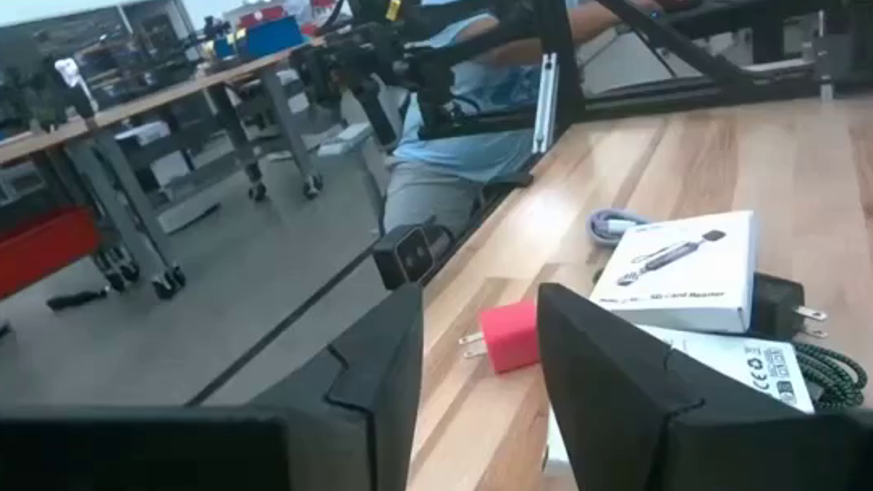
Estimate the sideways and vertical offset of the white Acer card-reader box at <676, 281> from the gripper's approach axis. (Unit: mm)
133 mm right; 91 mm down
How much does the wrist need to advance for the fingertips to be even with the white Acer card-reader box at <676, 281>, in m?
0.177 m
